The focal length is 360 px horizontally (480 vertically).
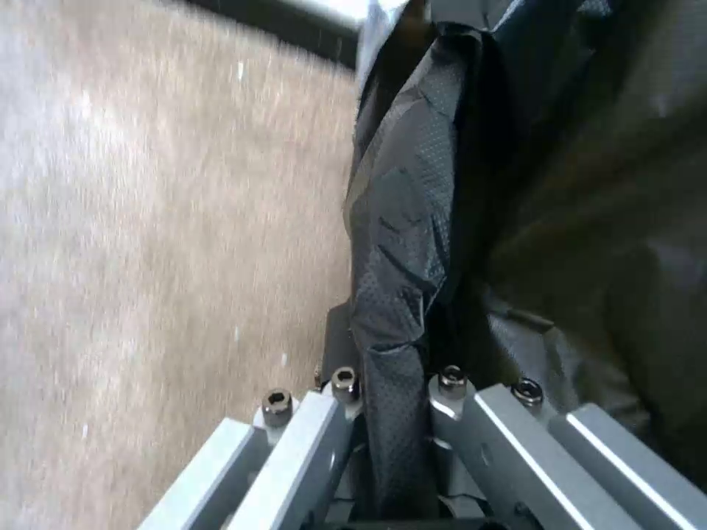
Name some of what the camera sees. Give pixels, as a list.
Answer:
- film [401,295]

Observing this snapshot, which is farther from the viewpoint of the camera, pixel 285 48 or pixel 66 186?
pixel 285 48

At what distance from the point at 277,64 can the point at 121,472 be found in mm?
353

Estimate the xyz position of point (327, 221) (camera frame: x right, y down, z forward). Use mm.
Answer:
(-28, -39, 387)

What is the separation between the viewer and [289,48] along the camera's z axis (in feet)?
1.421

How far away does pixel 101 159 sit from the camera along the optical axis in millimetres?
348

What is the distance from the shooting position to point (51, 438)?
0.283 meters

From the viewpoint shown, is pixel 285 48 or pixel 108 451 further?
pixel 285 48

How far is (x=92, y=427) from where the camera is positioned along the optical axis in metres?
0.290

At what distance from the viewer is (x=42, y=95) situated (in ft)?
1.154

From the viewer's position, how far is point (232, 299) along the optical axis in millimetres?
341

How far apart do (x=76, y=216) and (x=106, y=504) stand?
0.633ft

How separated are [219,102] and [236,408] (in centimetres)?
24.8

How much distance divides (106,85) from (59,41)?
2.45 inches

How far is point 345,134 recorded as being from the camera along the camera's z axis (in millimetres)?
425

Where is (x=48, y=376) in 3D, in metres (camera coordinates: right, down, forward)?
(-0.251, 0.066, 0.291)

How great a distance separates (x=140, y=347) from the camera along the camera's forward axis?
312 millimetres

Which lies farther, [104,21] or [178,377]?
[104,21]
